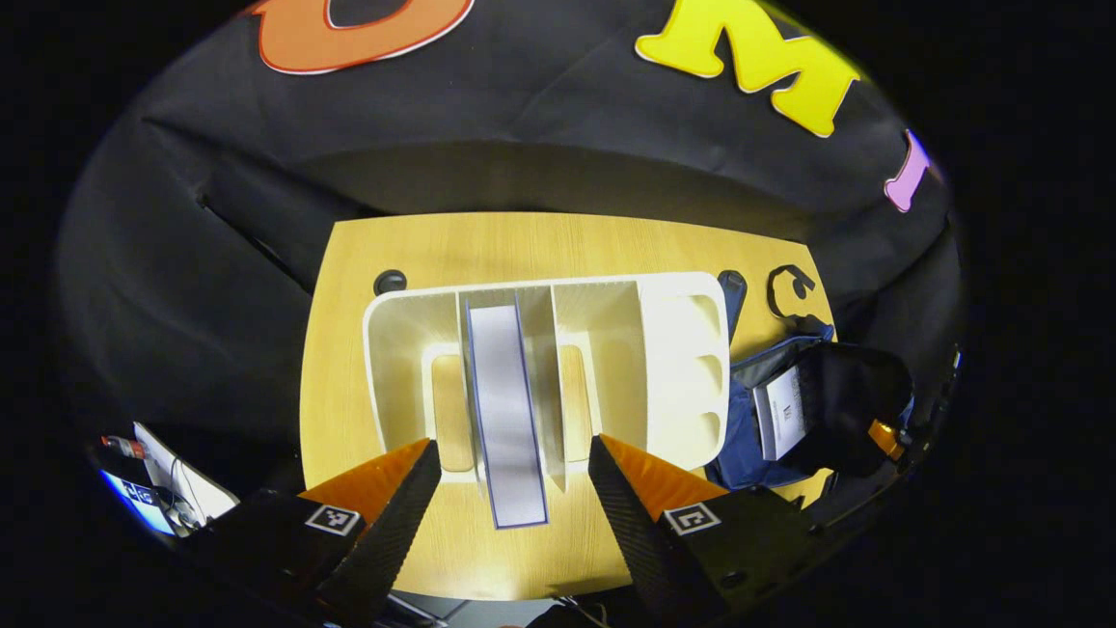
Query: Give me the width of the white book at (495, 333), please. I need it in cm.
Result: Roughly 3.1 cm
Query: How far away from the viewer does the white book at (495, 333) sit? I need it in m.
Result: Roughly 0.176 m
